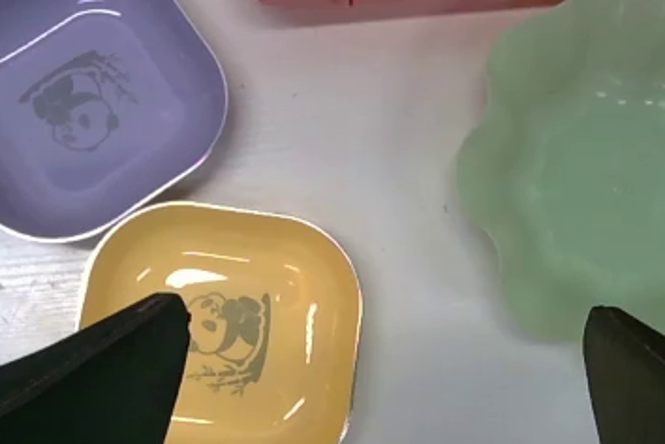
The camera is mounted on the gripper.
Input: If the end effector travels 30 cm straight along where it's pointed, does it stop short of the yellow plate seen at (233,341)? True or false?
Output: False.
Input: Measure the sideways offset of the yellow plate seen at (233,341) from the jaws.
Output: 9 cm to the left.
